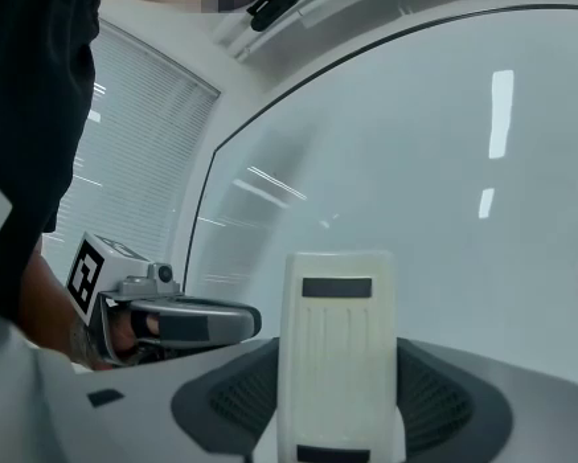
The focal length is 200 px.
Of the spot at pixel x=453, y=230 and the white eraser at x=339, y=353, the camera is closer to the white eraser at x=339, y=353.
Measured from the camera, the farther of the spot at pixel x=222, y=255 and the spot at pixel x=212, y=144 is the spot at pixel x=212, y=144.
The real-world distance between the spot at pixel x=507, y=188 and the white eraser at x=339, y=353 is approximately 210 mm.
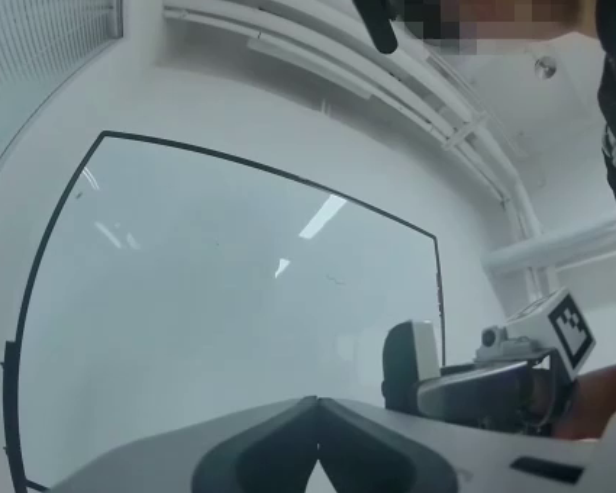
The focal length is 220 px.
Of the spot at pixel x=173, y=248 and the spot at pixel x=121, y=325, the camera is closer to the spot at pixel x=121, y=325.
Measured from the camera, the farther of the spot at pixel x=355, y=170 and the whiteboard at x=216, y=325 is the spot at pixel x=355, y=170.
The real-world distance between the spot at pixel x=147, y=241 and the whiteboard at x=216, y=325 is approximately 245 mm.
